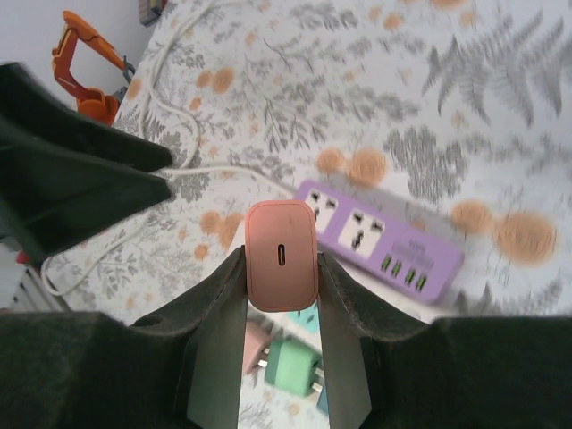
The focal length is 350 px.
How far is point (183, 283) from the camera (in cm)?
44.9
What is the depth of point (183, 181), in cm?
49.1
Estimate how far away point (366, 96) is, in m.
0.368
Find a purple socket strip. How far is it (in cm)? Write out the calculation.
Location: (409, 259)
Edges: (360, 265), (385, 216)
Size in pixels = sqrt((385 - 360)^2 + (265 - 216)^2) = 55 px
True size ≈ 4.7 cm
Distance = focal length * true size / size in pixels = 350 * 4.7 / 55 = 29.9 cm
